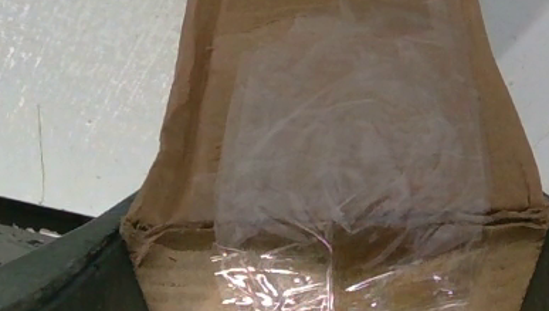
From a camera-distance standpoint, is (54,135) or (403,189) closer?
(403,189)

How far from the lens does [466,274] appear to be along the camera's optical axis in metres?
0.113

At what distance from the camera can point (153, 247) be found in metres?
0.113

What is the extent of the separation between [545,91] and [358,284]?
0.257 metres

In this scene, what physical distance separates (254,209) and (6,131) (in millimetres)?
238

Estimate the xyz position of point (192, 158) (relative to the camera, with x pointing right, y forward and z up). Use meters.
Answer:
(-0.015, 0.119, 0.000)

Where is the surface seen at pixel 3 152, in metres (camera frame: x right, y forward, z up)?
(-0.133, 0.321, 0.002)

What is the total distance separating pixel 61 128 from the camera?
0.312 meters

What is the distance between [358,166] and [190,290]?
0.127 ft

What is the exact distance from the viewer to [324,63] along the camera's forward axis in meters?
0.134

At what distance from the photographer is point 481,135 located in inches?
4.61

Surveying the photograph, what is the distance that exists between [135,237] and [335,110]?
4.5 centimetres

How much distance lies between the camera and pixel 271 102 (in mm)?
127

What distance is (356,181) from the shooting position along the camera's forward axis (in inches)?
4.39

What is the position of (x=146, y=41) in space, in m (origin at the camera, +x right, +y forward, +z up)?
(-0.056, 0.276, 0.051)

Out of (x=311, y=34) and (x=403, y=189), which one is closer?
(x=403, y=189)

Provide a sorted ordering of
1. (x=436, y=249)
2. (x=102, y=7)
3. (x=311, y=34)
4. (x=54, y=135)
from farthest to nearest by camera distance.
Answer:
(x=54, y=135) > (x=102, y=7) > (x=311, y=34) > (x=436, y=249)

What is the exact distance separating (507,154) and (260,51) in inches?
2.32

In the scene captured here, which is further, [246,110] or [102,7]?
[102,7]

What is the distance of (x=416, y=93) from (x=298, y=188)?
0.035 metres

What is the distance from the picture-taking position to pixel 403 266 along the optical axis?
110 mm

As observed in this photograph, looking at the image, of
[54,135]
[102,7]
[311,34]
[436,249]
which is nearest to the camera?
[436,249]

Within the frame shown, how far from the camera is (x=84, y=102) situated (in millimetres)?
301
